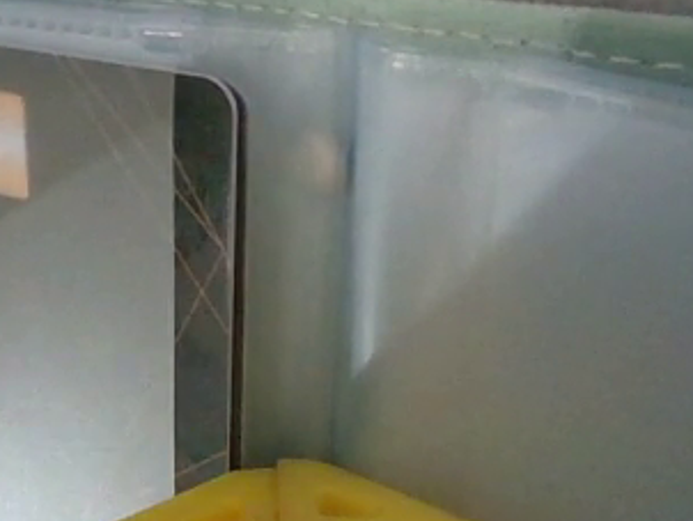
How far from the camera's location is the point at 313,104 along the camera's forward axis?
0.272ft

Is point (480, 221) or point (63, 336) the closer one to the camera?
point (480, 221)

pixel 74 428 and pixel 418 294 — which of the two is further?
pixel 74 428

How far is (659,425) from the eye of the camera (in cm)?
8.1

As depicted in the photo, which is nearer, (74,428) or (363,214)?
(363,214)

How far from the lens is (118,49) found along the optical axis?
3.47 inches

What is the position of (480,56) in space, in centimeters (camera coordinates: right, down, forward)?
(1.1, -1.7, 7.6)

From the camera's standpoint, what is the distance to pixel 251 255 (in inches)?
3.58

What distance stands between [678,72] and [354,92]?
1.07 inches

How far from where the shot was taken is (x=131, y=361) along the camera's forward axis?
10.1 centimetres

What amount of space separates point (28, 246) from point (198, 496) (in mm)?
37

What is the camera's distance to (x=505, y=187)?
79 mm

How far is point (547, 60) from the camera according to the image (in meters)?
0.074

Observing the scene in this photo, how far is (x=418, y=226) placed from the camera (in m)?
0.083

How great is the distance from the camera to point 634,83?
72 mm

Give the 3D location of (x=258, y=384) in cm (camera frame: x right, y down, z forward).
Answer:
(-1.0, 1.3, 9.6)

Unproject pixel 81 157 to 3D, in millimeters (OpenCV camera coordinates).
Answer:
(-29, -11, 94)

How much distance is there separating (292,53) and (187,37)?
0.037 feet

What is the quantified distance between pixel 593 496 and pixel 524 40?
1.67 inches

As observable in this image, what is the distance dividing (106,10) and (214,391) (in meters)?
0.042

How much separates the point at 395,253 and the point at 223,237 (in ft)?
0.059
